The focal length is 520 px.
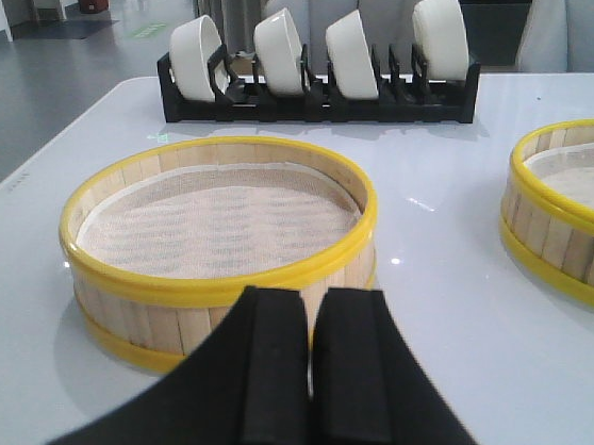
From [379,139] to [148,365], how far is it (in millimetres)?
406

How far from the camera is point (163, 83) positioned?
0.669 meters

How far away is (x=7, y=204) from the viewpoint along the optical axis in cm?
50.8

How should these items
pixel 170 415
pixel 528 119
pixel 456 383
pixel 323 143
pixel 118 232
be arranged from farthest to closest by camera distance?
pixel 528 119
pixel 323 143
pixel 118 232
pixel 456 383
pixel 170 415

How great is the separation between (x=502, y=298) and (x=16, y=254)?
1.245ft

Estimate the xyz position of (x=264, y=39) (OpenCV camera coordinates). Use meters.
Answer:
(-0.041, -0.231, 0.658)

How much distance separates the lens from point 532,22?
0.959 meters

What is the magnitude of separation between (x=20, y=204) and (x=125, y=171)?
0.471 ft

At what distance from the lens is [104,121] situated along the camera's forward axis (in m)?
0.704

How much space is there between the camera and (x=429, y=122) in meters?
0.675

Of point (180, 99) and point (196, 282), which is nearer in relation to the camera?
point (196, 282)

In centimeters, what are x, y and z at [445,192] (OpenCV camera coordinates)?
(14.7, -3.0, 51.1)

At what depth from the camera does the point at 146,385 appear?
1.030 feet

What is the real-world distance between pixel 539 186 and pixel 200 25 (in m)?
0.480

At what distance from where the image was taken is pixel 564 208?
35.1 cm

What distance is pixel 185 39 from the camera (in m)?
0.657

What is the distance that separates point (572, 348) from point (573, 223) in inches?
3.24

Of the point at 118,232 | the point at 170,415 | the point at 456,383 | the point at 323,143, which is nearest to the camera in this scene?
the point at 170,415

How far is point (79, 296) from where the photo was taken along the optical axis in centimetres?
34.8

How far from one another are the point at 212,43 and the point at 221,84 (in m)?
0.056

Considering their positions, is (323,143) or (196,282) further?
(323,143)

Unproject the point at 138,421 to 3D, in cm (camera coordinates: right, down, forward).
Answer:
(-2.1, 2.6, 7.0)

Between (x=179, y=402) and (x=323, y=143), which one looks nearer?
(x=179, y=402)
